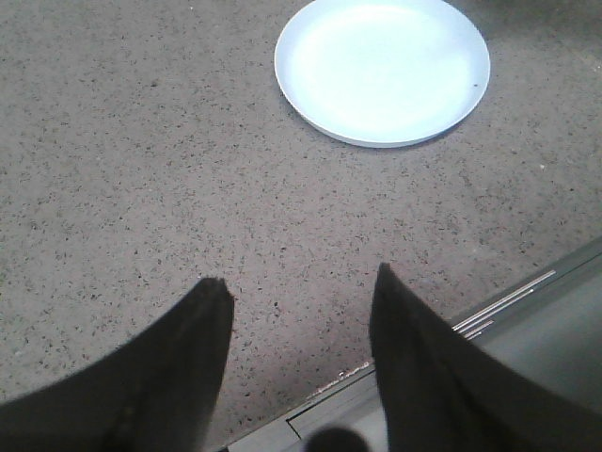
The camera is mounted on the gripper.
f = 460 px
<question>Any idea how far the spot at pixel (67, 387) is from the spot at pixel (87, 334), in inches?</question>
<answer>They're about 10.6 inches apart.</answer>
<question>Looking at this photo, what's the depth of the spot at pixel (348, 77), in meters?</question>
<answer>The camera is 0.409 meters from the spot at pixel (348, 77).</answer>
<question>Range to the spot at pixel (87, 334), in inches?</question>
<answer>12.3 inches or so.</answer>
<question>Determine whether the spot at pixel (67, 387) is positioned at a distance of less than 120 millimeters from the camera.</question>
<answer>Yes.</answer>
